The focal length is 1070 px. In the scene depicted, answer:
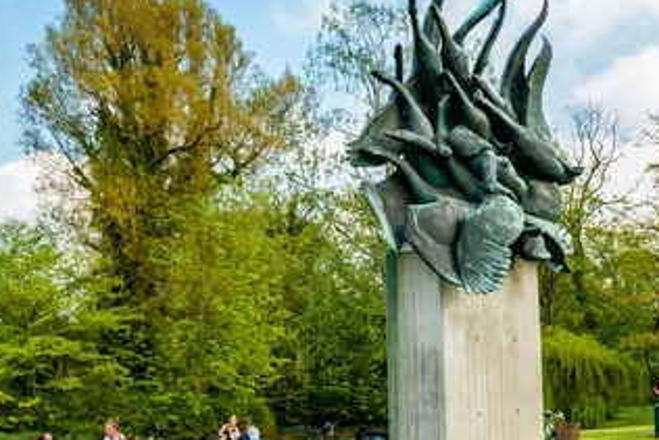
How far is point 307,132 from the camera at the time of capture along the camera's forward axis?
128 ft

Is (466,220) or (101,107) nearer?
(466,220)

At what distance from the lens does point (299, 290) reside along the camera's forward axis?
132 ft

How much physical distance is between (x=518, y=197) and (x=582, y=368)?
871 inches

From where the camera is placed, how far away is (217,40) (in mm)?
41904

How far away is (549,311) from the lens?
139ft

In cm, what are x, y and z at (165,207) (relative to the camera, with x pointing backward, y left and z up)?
(-3927, 583, 43)

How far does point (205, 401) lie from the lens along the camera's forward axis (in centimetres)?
3576

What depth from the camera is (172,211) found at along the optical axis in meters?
38.6

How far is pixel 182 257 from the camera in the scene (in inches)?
1482

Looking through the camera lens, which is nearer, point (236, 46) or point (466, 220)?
point (466, 220)

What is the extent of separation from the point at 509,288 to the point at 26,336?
23.9m

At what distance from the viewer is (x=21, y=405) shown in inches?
1312

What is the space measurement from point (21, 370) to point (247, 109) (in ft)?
43.6

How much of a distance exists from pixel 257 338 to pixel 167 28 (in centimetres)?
1246

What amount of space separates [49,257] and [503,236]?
80.3ft

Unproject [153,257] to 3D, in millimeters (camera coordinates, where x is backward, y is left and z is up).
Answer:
(-37971, 6074, -1319)

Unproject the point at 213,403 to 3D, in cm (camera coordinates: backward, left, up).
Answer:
(-3643, 387, -619)

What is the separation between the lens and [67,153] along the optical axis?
40.3 meters

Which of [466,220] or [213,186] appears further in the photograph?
[213,186]

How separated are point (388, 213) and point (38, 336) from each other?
22.6 meters
